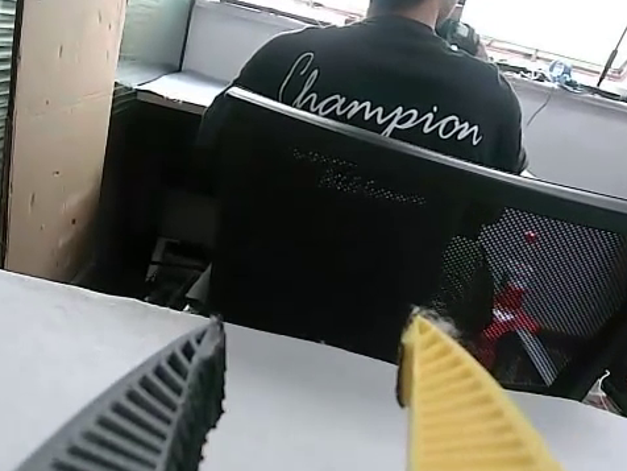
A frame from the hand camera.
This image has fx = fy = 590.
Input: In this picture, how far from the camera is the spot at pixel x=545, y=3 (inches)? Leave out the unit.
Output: 95.1
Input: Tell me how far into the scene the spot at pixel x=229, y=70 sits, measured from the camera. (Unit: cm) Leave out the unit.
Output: 211.6
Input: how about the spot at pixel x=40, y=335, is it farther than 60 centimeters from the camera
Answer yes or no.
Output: No
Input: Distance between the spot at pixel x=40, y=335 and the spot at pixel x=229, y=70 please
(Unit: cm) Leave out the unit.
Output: 181.6
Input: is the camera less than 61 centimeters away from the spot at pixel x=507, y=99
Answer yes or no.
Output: No
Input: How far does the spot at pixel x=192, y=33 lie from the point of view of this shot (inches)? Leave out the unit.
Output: 81.9
